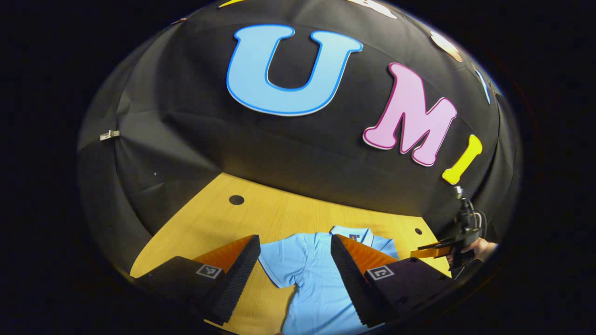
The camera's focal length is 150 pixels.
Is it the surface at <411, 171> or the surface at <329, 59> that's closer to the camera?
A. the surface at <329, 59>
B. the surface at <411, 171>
A
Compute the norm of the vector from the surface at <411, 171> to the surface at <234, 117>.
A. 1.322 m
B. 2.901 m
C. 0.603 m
C
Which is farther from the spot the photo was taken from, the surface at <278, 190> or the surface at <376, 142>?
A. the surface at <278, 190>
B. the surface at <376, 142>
A
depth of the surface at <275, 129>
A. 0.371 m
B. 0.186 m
A
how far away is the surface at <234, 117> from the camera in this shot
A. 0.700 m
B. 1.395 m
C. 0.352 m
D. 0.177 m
C
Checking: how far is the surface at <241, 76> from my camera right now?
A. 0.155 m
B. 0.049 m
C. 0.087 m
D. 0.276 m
D
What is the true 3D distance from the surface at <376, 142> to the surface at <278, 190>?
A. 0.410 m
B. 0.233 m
A
